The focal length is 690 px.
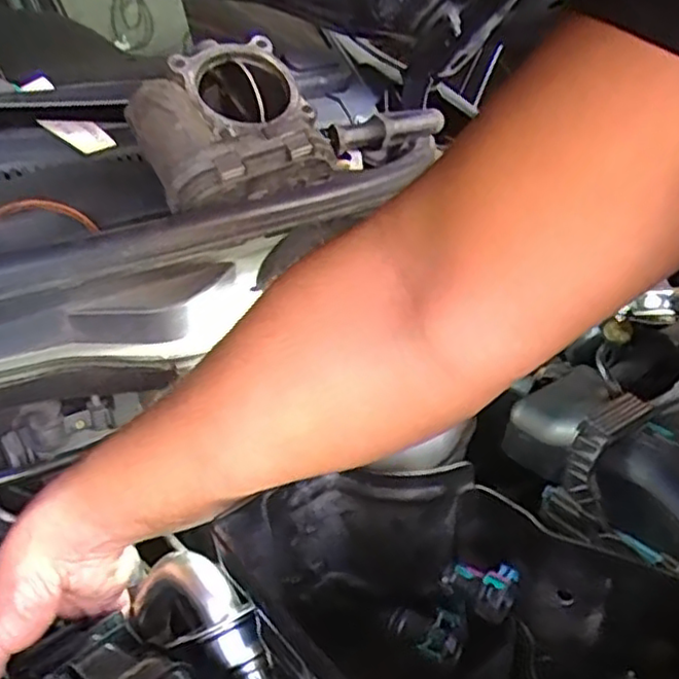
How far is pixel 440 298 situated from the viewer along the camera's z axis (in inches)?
10.57

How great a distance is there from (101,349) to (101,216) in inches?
3.52

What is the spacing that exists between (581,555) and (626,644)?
0.168 feet

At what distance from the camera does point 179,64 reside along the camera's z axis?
430mm

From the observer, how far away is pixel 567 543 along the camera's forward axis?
1.035ft

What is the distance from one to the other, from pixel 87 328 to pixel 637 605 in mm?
315

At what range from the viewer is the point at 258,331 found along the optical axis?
31.0 cm

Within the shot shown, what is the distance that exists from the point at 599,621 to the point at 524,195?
0.210 meters

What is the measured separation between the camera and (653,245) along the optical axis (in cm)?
23.6

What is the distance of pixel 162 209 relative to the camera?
1.506ft

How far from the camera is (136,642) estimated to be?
0.439 m

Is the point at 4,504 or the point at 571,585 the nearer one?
the point at 571,585

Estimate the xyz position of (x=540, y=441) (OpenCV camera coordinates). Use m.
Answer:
(0.110, 0.056, 0.382)

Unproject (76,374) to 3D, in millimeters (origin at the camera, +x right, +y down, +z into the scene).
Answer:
(-150, 20, 391)

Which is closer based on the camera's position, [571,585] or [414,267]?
[414,267]

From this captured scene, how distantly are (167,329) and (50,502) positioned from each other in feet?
0.374

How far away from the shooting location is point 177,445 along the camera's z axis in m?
0.325

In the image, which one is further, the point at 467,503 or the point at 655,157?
the point at 467,503

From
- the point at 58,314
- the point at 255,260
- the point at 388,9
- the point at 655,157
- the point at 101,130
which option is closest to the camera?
the point at 655,157

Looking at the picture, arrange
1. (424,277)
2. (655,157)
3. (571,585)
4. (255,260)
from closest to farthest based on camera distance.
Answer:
(655,157) < (424,277) < (571,585) < (255,260)

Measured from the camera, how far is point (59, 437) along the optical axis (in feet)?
1.745

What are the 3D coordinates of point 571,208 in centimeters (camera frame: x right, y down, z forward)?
(7.7, -4.3, 23.1)

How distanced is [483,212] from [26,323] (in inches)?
10.22
